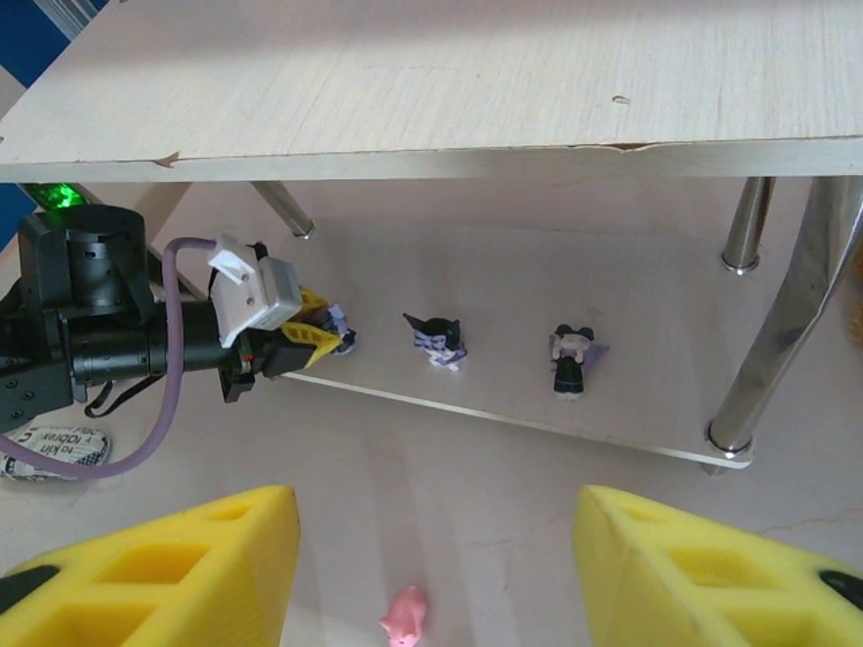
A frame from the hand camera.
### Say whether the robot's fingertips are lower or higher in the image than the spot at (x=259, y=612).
higher

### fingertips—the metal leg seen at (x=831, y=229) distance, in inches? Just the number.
7.6

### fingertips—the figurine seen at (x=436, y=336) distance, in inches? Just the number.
14.0

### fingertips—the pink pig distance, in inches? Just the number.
15.4

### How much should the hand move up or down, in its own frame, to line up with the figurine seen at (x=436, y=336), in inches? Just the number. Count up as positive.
-5.5

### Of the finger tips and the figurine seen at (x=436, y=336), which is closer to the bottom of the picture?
the finger tips

